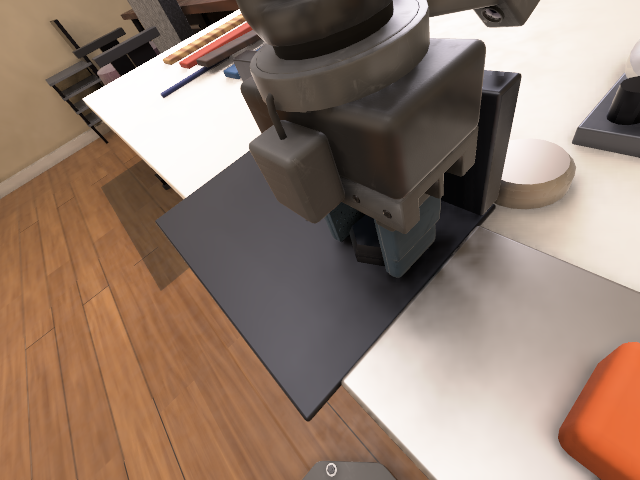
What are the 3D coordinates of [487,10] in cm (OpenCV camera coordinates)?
(8.3, -11.4, 14.9)

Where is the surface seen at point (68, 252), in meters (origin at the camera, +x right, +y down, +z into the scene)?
(-1.486, 0.074, 1.773)

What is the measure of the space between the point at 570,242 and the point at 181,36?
1.848 metres

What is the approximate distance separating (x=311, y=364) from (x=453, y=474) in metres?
0.081

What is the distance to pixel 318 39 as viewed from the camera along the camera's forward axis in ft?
0.320

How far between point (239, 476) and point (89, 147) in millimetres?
3237

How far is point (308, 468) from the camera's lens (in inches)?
30.14

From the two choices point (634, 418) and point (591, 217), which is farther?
point (591, 217)

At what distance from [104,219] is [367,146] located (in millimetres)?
2263

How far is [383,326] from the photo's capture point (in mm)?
173

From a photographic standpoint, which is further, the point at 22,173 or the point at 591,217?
the point at 22,173

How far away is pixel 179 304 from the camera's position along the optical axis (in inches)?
49.27

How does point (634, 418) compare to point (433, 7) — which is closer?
point (634, 418)

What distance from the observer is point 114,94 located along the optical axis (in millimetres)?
732

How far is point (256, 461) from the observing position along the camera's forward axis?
0.810 m

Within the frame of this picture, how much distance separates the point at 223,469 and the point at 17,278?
1822 mm

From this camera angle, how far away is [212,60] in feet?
1.921

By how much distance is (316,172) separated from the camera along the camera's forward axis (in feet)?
0.395

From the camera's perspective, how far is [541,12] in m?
0.358

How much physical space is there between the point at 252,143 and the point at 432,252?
0.131 m

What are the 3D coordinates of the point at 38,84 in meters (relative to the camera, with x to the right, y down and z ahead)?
(-2.418, -1.336, 2.579)

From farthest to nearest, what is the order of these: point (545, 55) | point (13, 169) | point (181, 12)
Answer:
point (13, 169) → point (181, 12) → point (545, 55)

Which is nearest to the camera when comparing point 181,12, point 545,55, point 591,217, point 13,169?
point 591,217
